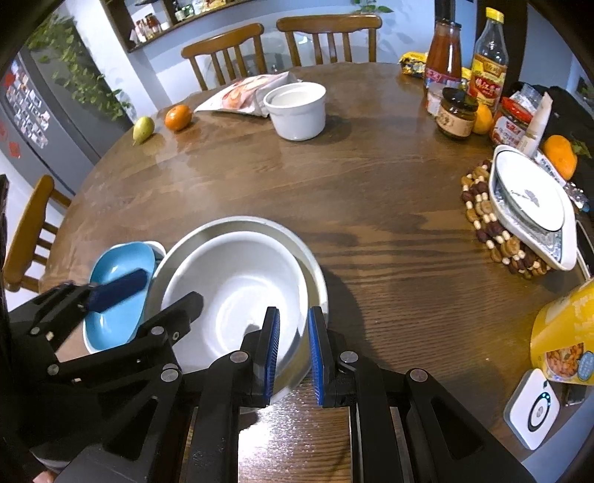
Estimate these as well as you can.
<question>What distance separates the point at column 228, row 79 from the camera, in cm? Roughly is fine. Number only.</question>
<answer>95</answer>
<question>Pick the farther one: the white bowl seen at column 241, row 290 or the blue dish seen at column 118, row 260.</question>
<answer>blue dish</answer>
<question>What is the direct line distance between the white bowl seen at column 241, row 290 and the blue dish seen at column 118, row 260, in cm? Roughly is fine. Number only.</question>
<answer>19</answer>
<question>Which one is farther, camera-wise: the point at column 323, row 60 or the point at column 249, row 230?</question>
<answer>point at column 323, row 60</answer>
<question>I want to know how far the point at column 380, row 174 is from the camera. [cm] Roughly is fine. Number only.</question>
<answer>24</answer>
